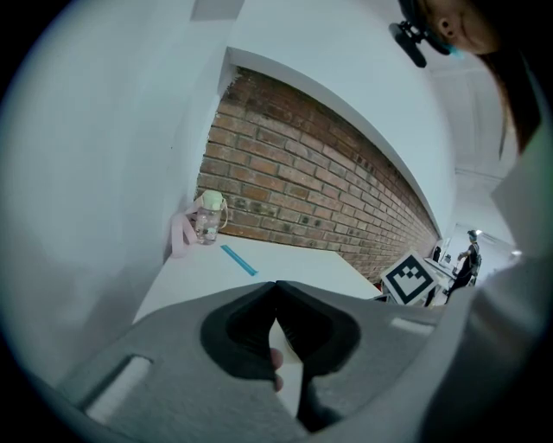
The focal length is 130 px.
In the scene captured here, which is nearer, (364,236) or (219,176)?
(219,176)

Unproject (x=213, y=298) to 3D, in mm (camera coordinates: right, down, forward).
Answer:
(-39, 49, 70)

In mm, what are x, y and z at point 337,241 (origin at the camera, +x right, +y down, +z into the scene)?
(384, 134, 766)

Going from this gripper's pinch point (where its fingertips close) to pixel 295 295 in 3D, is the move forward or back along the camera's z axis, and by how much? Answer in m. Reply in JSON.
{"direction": "back", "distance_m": 0.030}

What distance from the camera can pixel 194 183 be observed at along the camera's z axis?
444 mm

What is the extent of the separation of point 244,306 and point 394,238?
5.079ft

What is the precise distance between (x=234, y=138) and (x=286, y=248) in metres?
0.529

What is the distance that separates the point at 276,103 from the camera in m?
0.428

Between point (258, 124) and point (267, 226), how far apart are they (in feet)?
1.425

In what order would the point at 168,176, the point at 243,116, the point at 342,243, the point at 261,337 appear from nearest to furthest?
the point at 261,337
the point at 168,176
the point at 243,116
the point at 342,243

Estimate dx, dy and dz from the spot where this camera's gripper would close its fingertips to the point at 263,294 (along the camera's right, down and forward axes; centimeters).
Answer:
(-1.7, -0.1, -2.6)

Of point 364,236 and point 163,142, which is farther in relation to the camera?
point 364,236

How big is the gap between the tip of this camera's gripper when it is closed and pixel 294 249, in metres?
0.545

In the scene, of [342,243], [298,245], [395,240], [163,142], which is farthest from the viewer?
[395,240]

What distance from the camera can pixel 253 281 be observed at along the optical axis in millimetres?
350

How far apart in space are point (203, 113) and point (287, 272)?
2.010 ft

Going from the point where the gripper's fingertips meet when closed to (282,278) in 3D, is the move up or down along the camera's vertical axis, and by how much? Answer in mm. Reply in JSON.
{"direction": "down", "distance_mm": 136}

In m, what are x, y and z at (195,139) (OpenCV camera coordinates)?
(-0.263, -0.265, 0.348)

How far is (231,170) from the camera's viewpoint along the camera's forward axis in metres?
0.476

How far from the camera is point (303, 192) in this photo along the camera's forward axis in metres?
0.594

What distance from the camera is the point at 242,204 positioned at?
1.744ft

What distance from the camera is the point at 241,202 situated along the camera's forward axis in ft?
1.729

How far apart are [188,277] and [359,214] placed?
2.990 ft

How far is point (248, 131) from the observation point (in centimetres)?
44.4

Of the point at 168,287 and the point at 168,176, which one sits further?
the point at 168,176

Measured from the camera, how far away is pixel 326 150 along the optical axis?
55.6 cm

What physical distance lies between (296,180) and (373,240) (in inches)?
33.32
